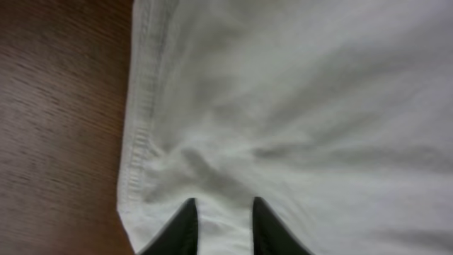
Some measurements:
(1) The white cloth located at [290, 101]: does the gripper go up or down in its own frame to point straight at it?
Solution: Up
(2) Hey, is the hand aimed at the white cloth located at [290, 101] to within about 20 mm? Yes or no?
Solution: No
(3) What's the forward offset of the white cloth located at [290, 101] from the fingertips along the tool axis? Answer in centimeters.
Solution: ~3 cm
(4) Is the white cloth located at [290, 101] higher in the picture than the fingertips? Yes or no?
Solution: Yes
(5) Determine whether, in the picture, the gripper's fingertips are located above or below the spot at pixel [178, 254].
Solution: Above
